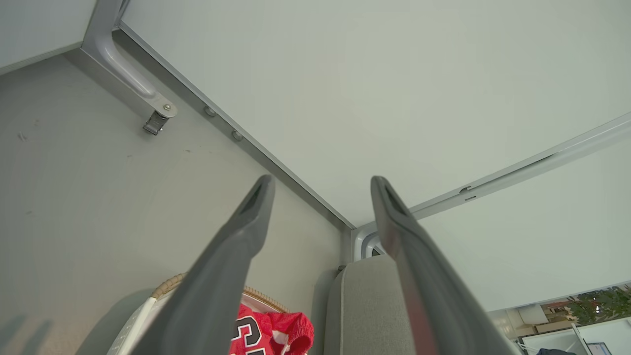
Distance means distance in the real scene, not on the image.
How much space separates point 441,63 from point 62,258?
83.8 centimetres

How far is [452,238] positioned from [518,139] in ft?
1.491

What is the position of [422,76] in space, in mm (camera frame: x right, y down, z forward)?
(258, -270, 576)

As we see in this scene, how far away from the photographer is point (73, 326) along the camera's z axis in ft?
1.127

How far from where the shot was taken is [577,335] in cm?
261.0

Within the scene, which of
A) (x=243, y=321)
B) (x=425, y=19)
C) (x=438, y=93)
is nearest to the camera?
(x=243, y=321)

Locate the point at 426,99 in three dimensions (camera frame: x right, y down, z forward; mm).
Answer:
(284, -224, 611)

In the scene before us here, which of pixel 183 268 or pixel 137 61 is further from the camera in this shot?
pixel 137 61

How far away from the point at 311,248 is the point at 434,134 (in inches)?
21.42

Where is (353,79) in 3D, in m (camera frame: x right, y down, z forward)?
(0.094, -0.270, 0.600)

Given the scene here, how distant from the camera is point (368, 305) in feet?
1.966

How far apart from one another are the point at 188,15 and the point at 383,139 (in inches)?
22.94

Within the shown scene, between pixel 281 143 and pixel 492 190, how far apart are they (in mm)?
703

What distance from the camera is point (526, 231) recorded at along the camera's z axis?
34.48 inches

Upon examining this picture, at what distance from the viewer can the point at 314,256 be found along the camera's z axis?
2.796ft

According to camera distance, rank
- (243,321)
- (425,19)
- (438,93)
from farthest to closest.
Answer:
(438,93), (425,19), (243,321)

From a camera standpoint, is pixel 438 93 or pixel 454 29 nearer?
pixel 454 29

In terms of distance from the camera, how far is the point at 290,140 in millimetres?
739

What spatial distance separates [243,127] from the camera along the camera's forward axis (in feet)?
2.388

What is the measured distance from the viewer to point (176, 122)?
669mm

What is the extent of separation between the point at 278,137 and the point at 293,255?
1.244 feet

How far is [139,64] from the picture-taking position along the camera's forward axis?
65.2 centimetres
